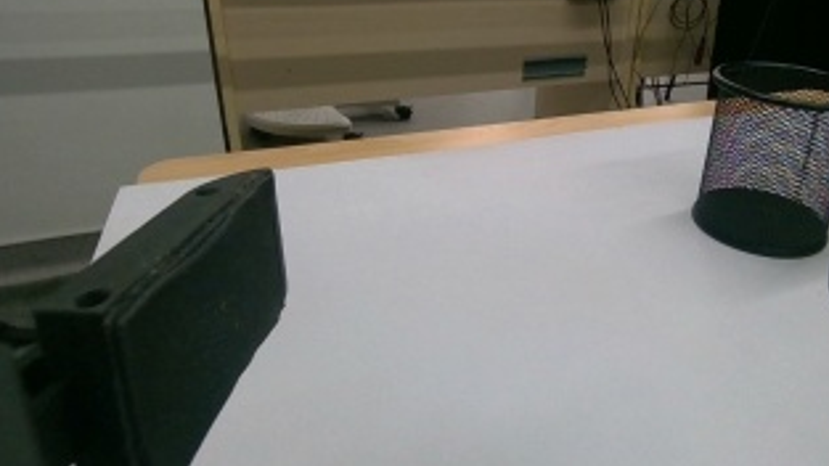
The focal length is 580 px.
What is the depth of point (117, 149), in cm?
128.8
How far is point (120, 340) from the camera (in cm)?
5.5
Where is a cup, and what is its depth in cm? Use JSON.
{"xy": [780, 157], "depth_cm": 31.9}
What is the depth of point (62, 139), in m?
1.239
